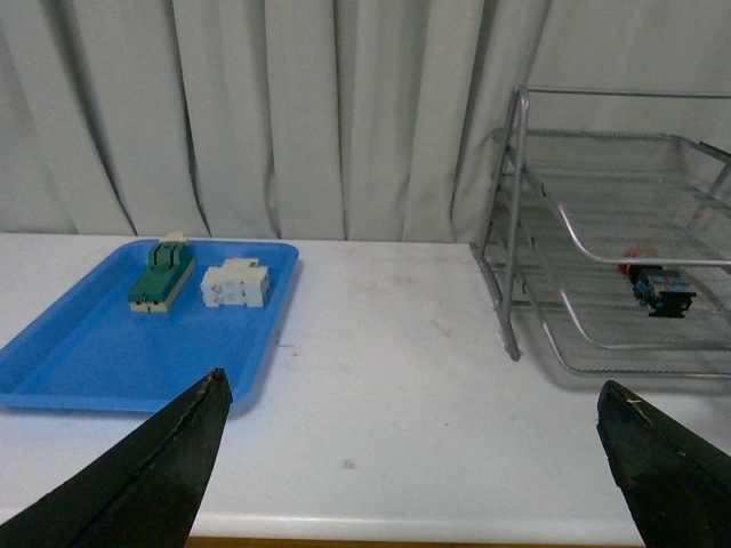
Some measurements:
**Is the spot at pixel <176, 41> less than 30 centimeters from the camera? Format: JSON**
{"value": false}

